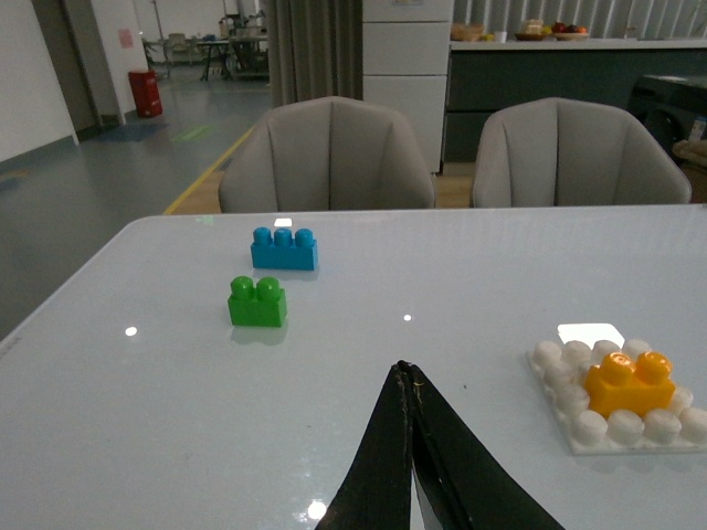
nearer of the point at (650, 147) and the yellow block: yellow block
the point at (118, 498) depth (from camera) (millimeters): 349
